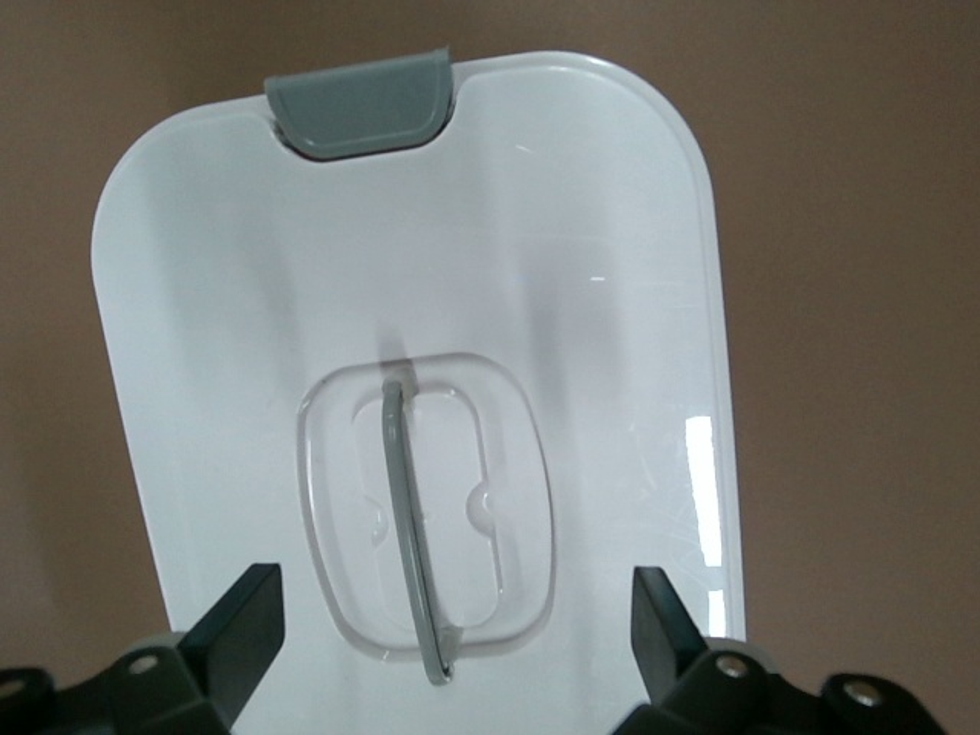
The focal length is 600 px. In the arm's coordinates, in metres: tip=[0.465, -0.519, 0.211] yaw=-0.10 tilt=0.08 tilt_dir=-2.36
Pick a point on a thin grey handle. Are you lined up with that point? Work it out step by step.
Thin grey handle: pixel (406, 506)
Where the gripper would land: (476, 511)
Gap right in the image: about -0.025 m
Gap up in the image: about 0.003 m
Image right, in the arm's axes = (cos(yaw), sin(yaw)) = (cos(-0.10), sin(-0.10)) = (0.995, -0.100)
Image up, in the arm's axes = (-sin(yaw), cos(yaw)) = (0.100, 0.995)
Move = gap right * image right + gap up * image up = -0.025 * (0.995, -0.100) + 0.003 * (0.100, 0.995) = (-0.025, 0.005) m
New position = tip + move = (0.465, -0.519) + (-0.025, 0.005) = (0.440, -0.514) m
Length of the move = sqrt((-0.025)^2 + 0.005^2) = 0.025 m
Lined up (within 0.02 m)? 0.025 >= 0.02, so no
